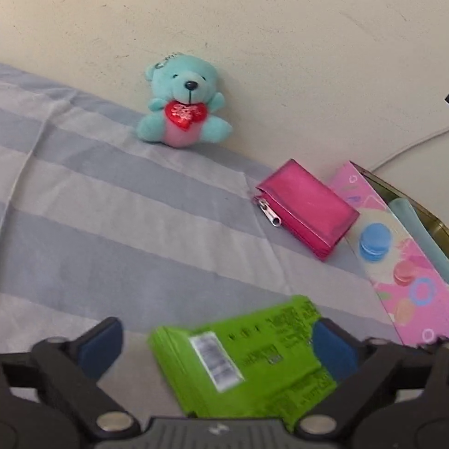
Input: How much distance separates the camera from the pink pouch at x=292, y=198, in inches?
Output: About 13.5 in.
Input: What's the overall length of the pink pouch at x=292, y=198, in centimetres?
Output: Maybe 9.8 cm.
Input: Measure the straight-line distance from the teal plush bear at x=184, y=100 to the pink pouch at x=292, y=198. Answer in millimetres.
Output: It's about 147 mm.
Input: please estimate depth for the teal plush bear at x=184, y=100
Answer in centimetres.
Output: Depth: 32.0 cm.
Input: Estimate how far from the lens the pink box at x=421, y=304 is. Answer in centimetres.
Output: It's about 29.6 cm away.
